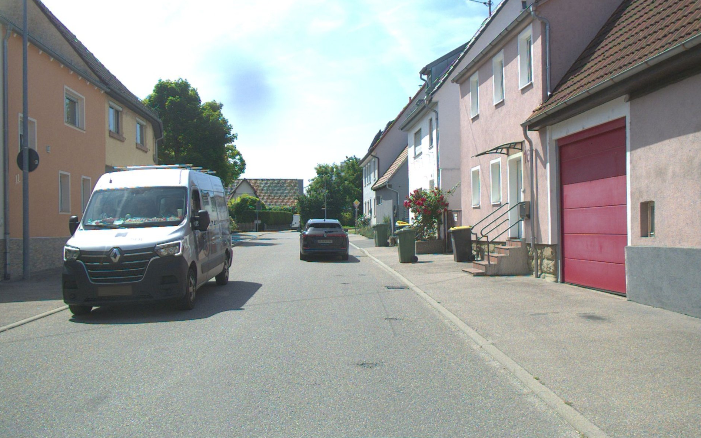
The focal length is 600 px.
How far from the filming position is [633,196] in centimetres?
1008

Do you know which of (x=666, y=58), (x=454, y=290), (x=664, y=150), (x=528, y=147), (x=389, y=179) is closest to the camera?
(x=666, y=58)

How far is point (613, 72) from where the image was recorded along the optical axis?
34.0ft

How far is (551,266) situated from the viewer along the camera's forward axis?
1337cm

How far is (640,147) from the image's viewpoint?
9.81m

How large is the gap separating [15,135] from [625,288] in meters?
14.9

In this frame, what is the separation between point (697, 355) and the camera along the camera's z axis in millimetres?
6171

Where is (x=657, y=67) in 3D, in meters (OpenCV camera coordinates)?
(4.55, -2.14, 8.79)

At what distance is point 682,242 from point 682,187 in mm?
775

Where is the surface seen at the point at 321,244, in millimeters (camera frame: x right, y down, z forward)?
(-1022, 850, 20786)

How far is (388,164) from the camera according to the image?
142 feet

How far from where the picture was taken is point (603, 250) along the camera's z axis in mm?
11355

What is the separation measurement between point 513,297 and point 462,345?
3.96 m

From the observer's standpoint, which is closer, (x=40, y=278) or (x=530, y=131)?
(x=530, y=131)

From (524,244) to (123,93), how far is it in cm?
1863

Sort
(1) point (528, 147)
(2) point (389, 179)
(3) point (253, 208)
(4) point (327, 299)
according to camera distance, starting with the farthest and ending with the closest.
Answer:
(3) point (253, 208)
(2) point (389, 179)
(1) point (528, 147)
(4) point (327, 299)

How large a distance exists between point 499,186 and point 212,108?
87.7 ft

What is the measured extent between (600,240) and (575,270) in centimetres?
126

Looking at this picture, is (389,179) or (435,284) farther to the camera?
(389,179)

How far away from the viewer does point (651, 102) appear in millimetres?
9515

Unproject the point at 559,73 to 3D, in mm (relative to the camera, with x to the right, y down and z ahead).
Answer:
(4714, -3130, 13445)

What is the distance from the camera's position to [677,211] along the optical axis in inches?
349
